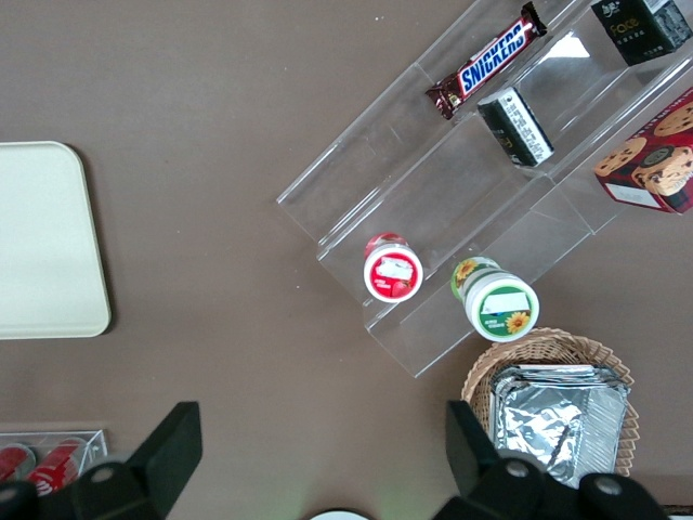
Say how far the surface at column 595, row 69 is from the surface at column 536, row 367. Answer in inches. About 14.4 in apart.
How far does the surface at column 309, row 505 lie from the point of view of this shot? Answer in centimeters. 66.4 cm, roughly.
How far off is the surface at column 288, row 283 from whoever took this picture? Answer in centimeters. It's roughly 57.2 cm from the lens.
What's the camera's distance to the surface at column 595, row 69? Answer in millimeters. Approximately 479 mm.
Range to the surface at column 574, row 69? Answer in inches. About 18.9 in from the camera.
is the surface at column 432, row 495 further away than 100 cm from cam No.
